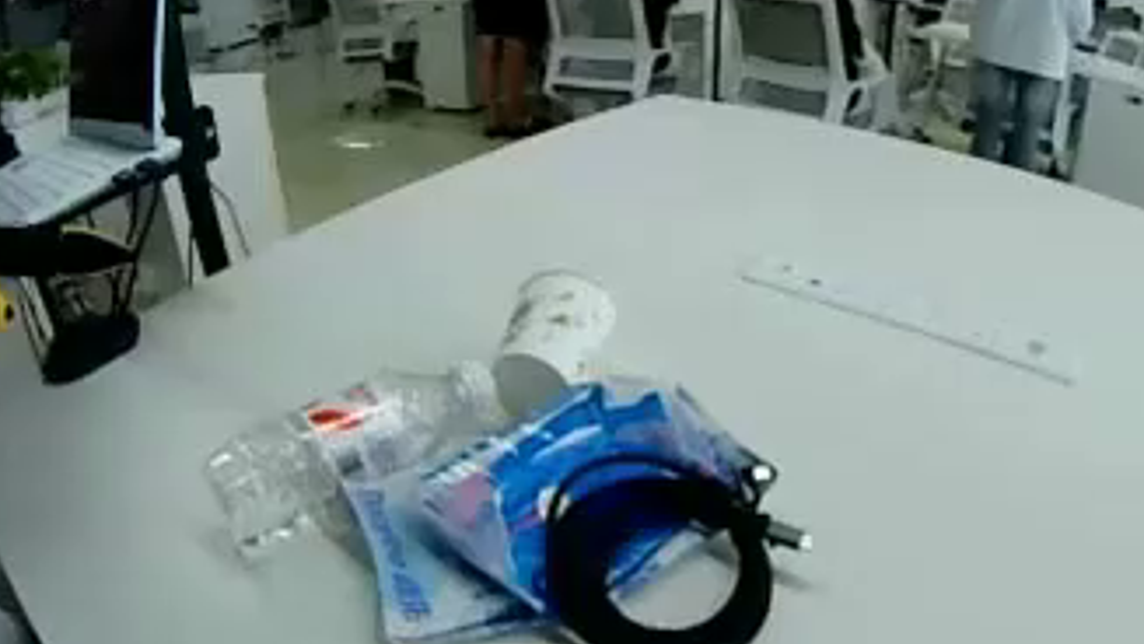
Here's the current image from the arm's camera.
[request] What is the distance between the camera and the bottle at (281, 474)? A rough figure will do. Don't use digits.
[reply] thirty-six centimetres
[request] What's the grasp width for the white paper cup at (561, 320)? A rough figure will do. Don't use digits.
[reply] five centimetres
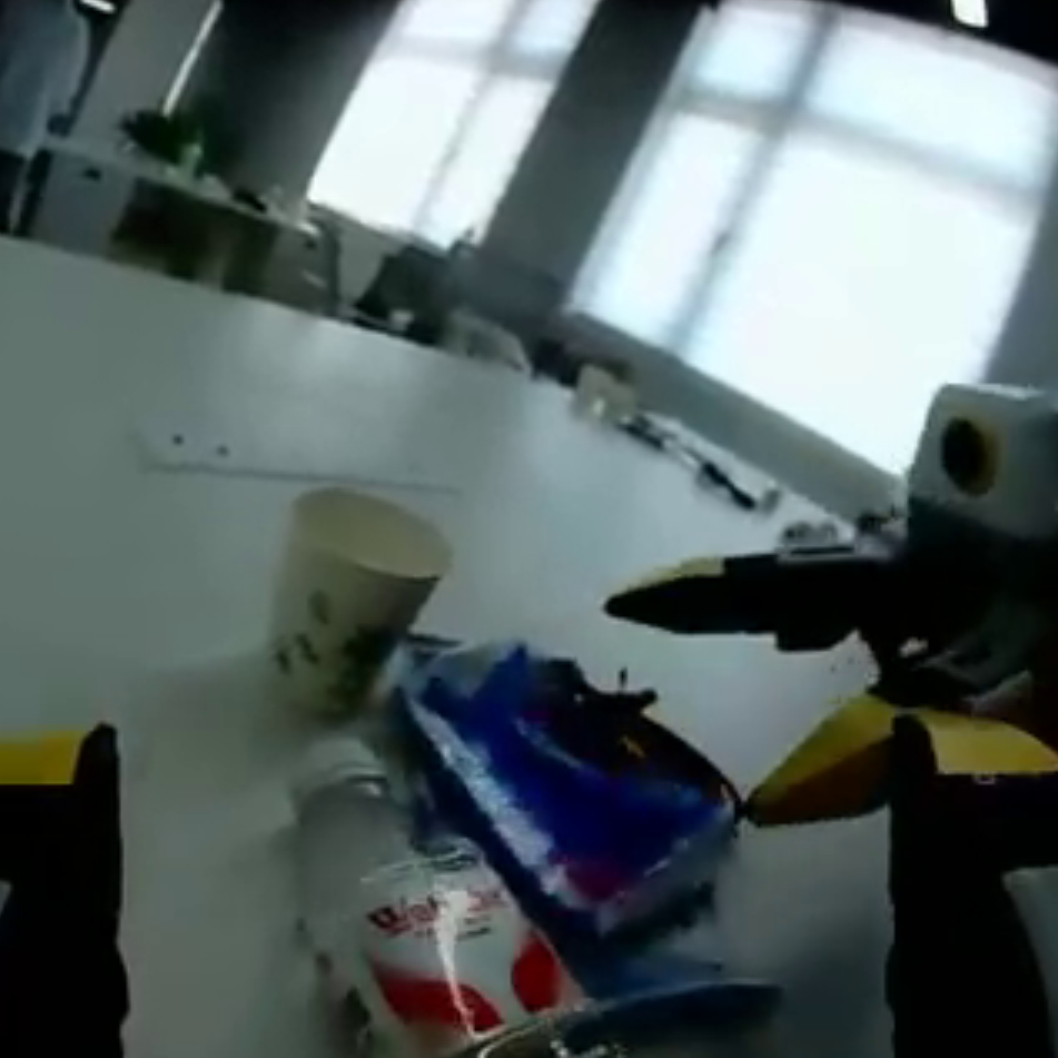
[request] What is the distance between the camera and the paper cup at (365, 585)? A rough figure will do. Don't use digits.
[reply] twenty-five centimetres
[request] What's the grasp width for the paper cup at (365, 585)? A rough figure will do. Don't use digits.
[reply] five centimetres
